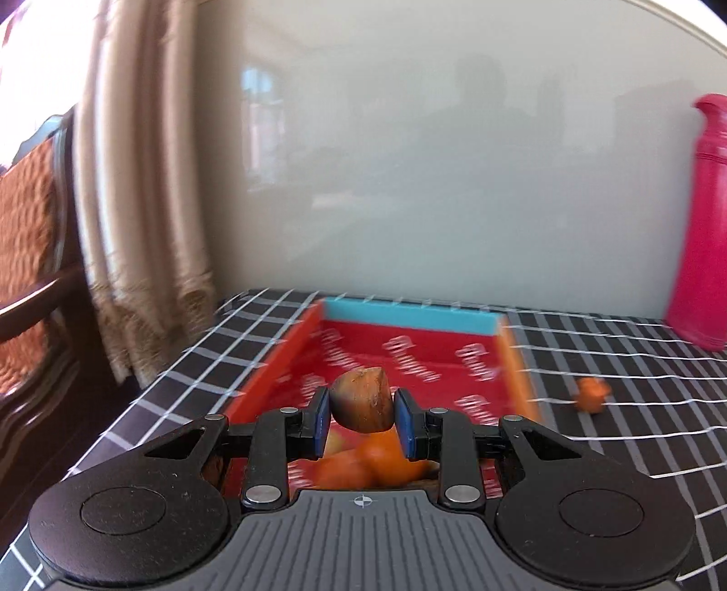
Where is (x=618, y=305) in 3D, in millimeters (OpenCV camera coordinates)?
(401, -12, 426)

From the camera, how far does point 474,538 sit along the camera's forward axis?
0.05m

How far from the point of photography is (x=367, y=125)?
41.6 cm

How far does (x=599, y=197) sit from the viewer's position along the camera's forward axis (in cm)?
37.8

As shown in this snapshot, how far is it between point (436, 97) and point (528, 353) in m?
0.34

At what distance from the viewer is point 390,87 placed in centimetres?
38.8

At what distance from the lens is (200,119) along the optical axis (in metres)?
0.45

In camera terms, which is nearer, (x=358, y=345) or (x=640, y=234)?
(x=358, y=345)

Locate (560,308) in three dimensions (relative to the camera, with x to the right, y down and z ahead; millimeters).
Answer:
(297, -7, 453)

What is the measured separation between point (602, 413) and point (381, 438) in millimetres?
209

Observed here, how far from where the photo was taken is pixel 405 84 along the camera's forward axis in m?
0.38

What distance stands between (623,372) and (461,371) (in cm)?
19.2

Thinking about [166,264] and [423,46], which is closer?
[423,46]

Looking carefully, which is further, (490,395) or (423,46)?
(423,46)

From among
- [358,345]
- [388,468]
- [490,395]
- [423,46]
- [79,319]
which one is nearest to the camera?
[388,468]

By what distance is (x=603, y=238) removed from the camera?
15.68 inches

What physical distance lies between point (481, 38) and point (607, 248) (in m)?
0.35

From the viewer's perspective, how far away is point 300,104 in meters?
0.42

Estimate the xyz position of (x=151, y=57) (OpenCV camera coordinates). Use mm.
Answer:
(-316, -383, 323)

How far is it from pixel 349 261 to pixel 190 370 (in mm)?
285

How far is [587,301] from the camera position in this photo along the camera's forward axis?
43.8 centimetres

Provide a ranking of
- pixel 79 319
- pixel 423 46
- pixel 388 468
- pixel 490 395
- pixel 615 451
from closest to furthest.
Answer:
1. pixel 388 468
2. pixel 615 451
3. pixel 490 395
4. pixel 423 46
5. pixel 79 319

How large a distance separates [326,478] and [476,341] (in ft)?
0.60
